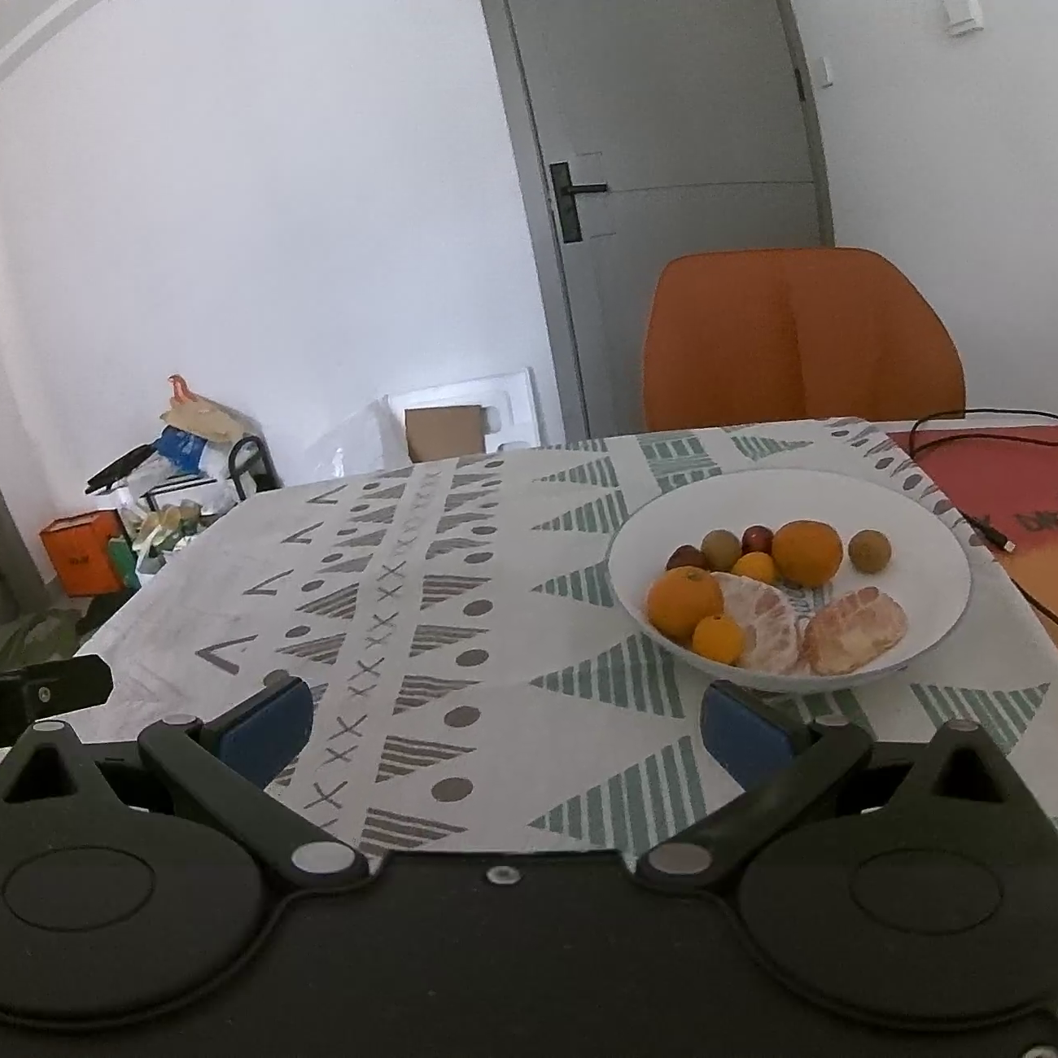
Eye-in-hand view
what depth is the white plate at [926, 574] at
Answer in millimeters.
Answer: 283 mm
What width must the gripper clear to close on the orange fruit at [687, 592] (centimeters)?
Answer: 3.9 cm
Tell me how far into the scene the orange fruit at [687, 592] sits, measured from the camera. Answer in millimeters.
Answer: 290 mm
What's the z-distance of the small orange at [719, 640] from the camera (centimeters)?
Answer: 26.9 cm
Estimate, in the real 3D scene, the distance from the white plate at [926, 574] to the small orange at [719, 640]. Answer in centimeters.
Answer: 14.2 cm
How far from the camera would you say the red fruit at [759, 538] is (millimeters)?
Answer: 342 mm
